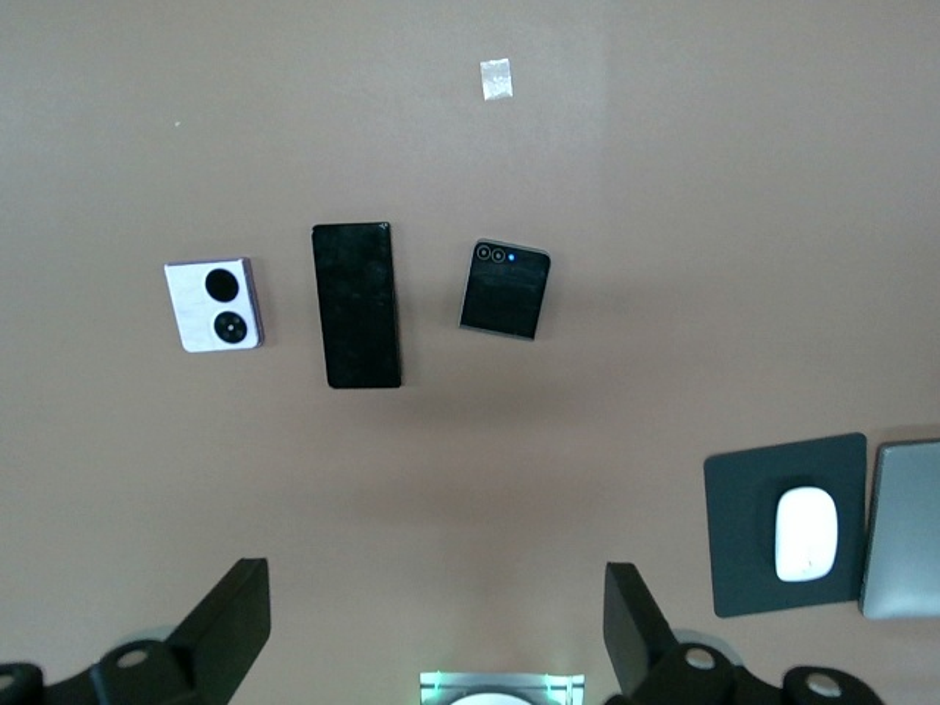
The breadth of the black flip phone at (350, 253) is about 0.07 meters.
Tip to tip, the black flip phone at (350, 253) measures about 0.15 meters.
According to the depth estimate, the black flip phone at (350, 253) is 0.52 meters from the camera.
